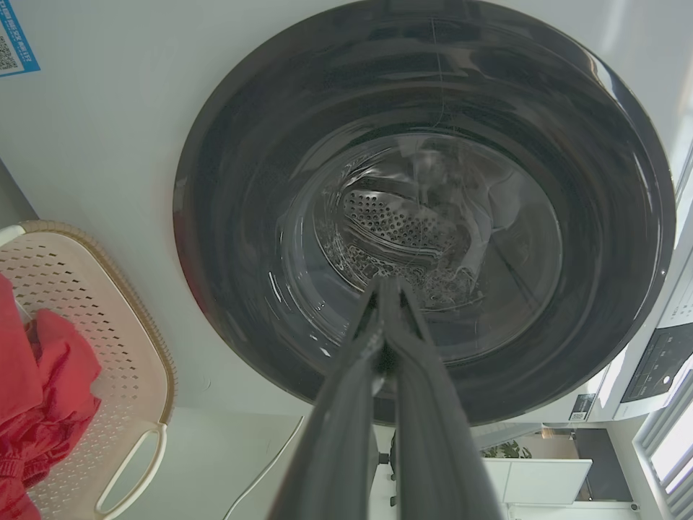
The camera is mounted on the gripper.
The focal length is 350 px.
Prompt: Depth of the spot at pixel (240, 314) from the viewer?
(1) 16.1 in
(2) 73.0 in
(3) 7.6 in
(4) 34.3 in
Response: (1) 16.1 in

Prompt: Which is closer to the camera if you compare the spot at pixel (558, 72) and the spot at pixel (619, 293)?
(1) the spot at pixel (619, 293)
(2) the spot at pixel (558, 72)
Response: (2) the spot at pixel (558, 72)

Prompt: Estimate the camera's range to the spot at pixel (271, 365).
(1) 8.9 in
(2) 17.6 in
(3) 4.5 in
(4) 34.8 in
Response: (2) 17.6 in

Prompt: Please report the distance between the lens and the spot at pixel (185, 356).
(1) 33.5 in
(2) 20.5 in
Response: (2) 20.5 in

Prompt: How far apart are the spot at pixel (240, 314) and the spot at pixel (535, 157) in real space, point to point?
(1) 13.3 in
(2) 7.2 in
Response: (1) 13.3 in

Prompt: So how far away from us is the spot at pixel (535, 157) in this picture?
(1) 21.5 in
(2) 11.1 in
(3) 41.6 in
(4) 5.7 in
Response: (2) 11.1 in

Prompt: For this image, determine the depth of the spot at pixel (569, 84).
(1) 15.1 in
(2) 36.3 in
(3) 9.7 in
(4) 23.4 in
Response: (3) 9.7 in

